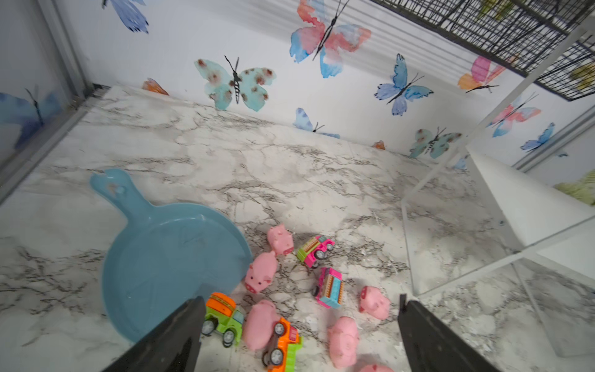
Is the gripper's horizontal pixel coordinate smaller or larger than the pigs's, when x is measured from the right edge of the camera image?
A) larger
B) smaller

B

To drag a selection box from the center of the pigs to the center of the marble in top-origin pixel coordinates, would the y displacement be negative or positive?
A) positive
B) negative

B

